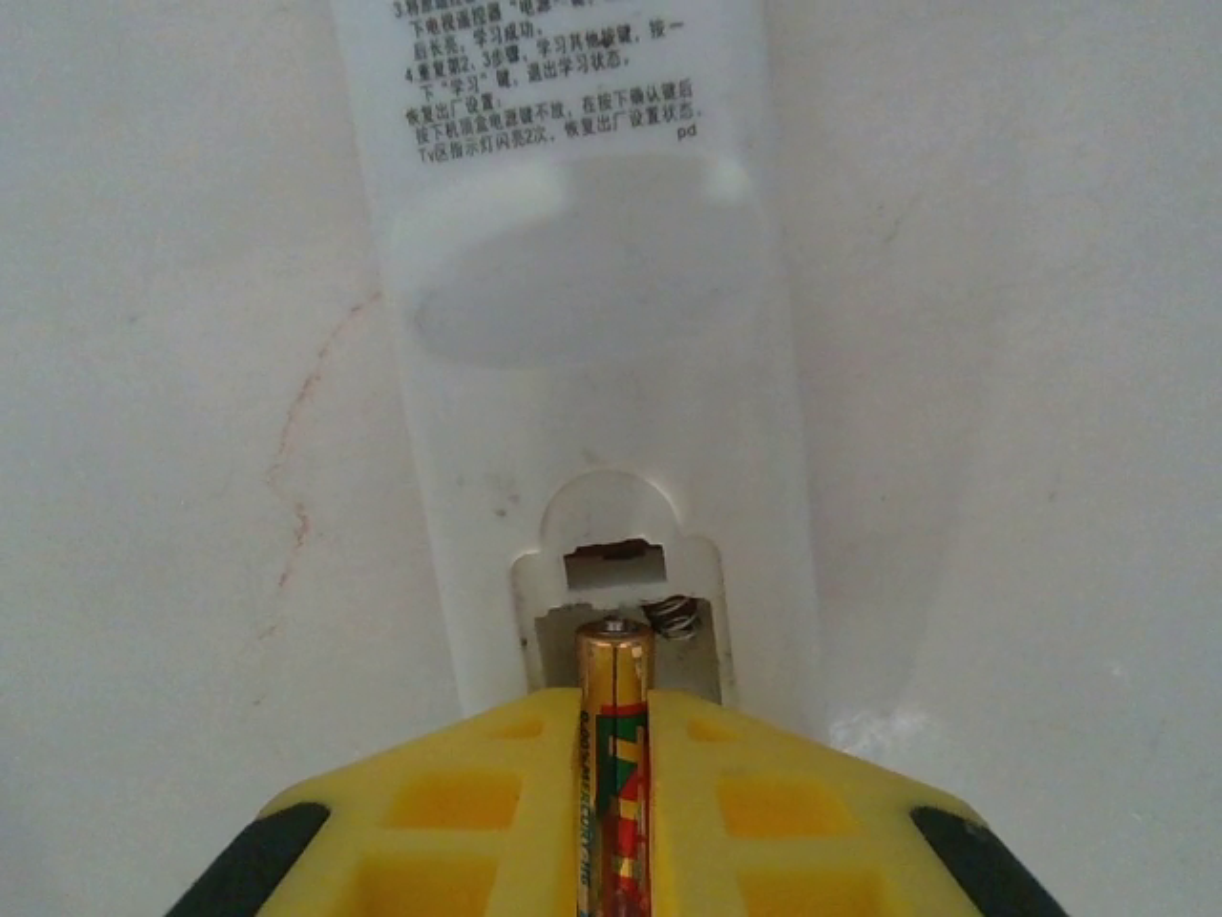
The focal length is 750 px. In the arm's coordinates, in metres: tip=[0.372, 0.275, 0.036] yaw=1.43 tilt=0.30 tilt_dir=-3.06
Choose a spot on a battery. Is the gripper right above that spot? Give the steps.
Battery: pixel (617, 644)
Where the gripper would land: (617, 727)
Offset right in the image ≈ 0.000 m
Offset up in the image ≈ 0.013 m
Image right, in the arm's axes = (cos(yaw), sin(yaw)) = (cos(1.43), sin(1.43)) = (0.140, 0.990)
Image up, in the arm's axes = (-sin(yaw), cos(yaw)) = (-0.990, 0.140)
Move = offset right × image right + offset up × image up = 0.000 × (0.140, 0.990) + 0.013 × (-0.990, 0.140) = (-0.013, 0.002) m
Goal = tip + move = (0.372, 0.275) + (-0.013, 0.002) = (0.359, 0.277) m
Distance to move = √((-0.013)² + 0.002²) = 0.013 m
Lined up (within 0.02 m)? 0.013 < 0.02, so yes
